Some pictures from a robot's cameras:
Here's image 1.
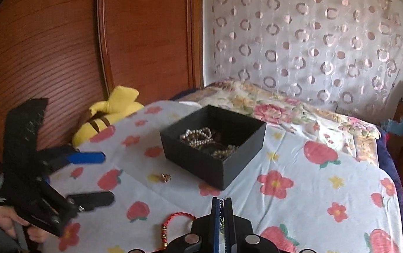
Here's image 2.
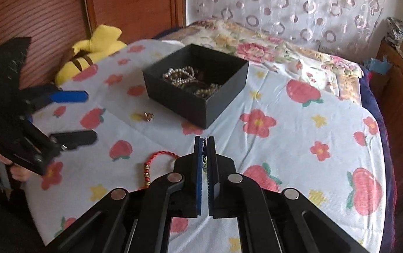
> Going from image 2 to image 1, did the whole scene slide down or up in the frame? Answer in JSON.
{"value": "down"}
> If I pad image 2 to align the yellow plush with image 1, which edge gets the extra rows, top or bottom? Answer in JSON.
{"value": "top"}
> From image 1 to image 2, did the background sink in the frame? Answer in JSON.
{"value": "no"}
